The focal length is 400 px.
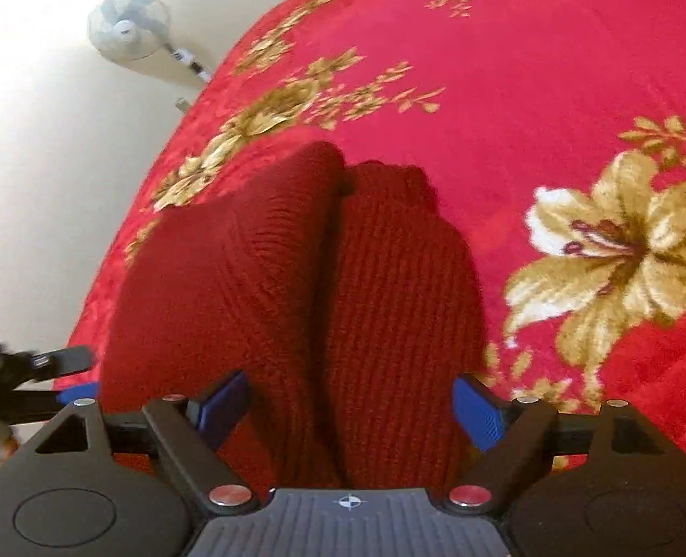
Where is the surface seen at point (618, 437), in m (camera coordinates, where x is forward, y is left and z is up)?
(0.072, -0.063, -0.037)

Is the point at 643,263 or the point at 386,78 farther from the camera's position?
the point at 386,78

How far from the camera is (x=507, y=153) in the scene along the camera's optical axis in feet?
0.849

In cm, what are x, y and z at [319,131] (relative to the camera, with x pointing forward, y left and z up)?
(44.8, 2.7, 16.9)

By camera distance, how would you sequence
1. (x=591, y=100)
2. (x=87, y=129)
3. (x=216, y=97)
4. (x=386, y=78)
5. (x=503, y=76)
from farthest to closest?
(x=87, y=129) > (x=216, y=97) > (x=386, y=78) > (x=503, y=76) > (x=591, y=100)

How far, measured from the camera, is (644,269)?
163 millimetres

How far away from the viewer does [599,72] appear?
0.801ft

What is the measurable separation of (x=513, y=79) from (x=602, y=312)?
9.06 inches

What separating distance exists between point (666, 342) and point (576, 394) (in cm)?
5.1

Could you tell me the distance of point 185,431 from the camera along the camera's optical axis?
0.077 m

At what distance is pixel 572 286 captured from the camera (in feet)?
0.608

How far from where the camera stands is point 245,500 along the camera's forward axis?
0.183 ft

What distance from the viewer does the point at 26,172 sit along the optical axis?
1.287 meters

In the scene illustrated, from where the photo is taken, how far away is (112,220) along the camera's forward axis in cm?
162.3

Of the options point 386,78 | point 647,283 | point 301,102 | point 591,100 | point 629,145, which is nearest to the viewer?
point 647,283

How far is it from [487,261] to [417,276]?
5.2 centimetres

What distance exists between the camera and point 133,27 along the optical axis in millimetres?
1515

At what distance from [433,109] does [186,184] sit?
488mm

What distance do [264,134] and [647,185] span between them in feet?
1.649

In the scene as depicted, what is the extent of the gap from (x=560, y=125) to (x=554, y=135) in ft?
0.038

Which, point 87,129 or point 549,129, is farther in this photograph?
point 87,129

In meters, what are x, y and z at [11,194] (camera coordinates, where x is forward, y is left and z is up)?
(1.222, 1.355, 0.343)

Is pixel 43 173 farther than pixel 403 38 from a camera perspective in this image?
Yes
